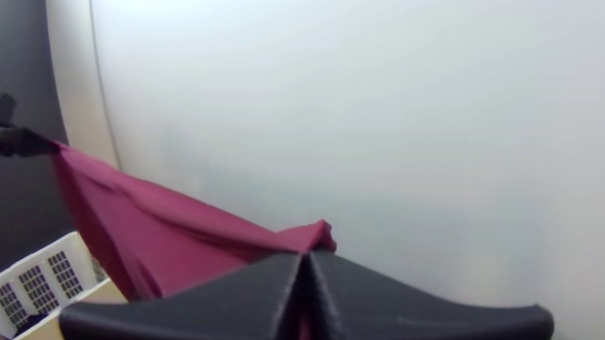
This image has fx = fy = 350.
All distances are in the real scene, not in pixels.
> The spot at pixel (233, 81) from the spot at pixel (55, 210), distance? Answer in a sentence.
I get 139 centimeters.
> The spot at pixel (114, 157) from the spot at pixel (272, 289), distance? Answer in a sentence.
I get 142 centimeters.
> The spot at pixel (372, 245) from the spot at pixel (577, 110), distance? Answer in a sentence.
I get 52 centimeters.
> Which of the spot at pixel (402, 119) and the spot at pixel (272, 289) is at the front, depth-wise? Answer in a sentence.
The spot at pixel (272, 289) is closest.
